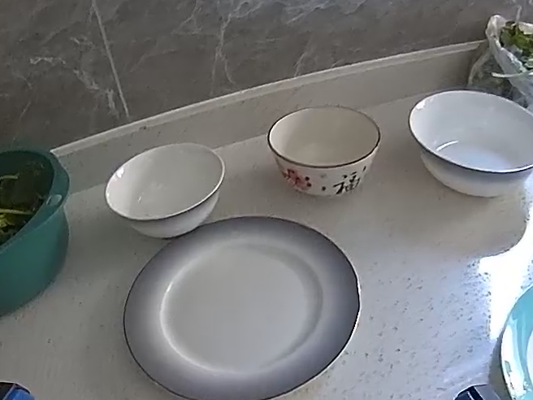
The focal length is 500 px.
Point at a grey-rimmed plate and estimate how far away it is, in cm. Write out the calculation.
Pixel: (243, 309)
Opposite edges: (136, 363), (347, 258)
Size in the image = √((347 - 136)² + (363 - 258)²) = 236 px
Real size ≈ 19.6 cm
Depth = focal length · real size / size in the image = 500 · 19.6 / 236 = 41.5 cm
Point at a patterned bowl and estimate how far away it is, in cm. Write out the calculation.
Pixel: (324, 150)
Opposite edges: (270, 151), (376, 151)
Size in the image = 376 - 270 = 106 px
Real size ≈ 11.2 cm
Depth = focal length · real size / size in the image = 500 · 11.2 / 106 = 52.8 cm
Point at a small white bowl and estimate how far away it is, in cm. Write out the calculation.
Pixel: (166, 191)
Opposite edges: (124, 219), (218, 156)
Size in the image = √((218 - 124)² + (219 - 156)²) = 113 px
Real size ≈ 11.2 cm
Depth = focal length · real size / size in the image = 500 · 11.2 / 113 = 49.6 cm
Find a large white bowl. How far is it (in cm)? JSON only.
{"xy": [480, 142], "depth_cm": 52.4}
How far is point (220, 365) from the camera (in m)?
0.37
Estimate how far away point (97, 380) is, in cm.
38.0
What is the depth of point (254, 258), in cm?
44.9
